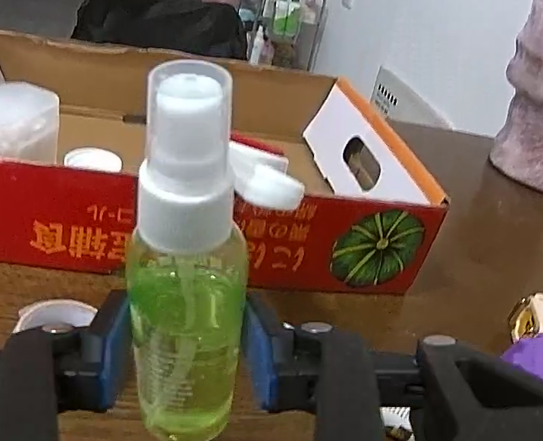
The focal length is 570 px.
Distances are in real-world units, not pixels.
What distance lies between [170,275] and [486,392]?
0.071 m

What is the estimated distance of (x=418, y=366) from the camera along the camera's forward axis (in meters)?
0.104

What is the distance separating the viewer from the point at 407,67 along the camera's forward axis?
4.762ft

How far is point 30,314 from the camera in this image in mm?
241

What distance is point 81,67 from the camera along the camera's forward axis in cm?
46.3

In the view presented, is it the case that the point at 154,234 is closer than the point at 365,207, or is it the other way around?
the point at 154,234

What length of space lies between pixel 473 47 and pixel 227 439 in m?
1.146

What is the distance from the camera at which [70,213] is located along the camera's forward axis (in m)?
0.285

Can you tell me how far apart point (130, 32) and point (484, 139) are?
1078mm

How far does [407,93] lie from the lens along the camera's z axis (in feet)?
4.690

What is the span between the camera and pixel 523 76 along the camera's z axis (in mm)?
569

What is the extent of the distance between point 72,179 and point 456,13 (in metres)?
1.198

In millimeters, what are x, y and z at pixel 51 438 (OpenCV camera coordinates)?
(-28, 29, 67)

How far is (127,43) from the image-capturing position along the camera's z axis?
4.784 ft

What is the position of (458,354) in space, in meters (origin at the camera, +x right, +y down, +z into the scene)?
(0.035, 0.025, 0.100)

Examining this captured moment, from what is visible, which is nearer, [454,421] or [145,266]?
[454,421]

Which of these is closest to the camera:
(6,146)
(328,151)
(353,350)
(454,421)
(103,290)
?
(454,421)

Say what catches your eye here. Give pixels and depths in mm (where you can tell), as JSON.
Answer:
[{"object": "tape roll", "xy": [52, 315]}, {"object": "green spray bottle", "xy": [186, 304], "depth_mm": 127}, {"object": "clear plastic container", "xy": [3, 122]}, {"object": "red cardboard box", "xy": [117, 224]}]
